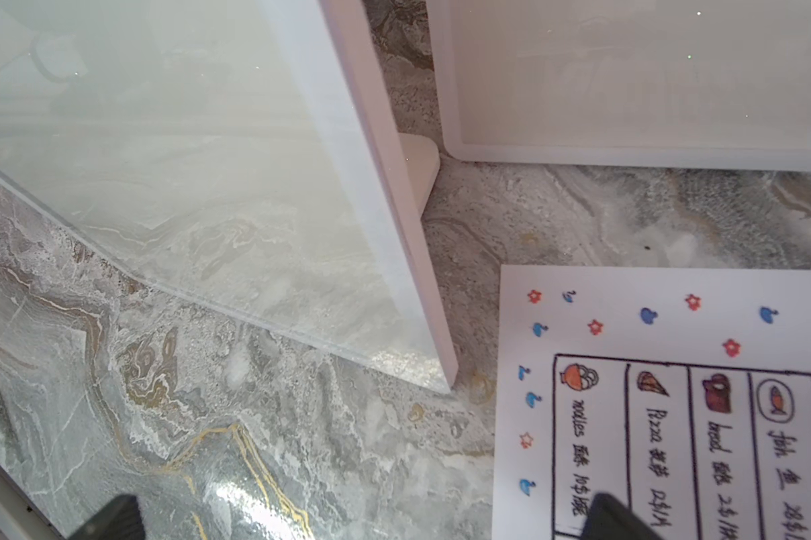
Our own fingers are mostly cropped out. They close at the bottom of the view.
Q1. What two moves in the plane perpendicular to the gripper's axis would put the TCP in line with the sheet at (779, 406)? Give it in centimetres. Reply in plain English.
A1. The gripper should go 17 cm to the right and 4 cm down.

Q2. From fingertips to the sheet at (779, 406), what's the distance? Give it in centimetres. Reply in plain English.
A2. 19 cm.

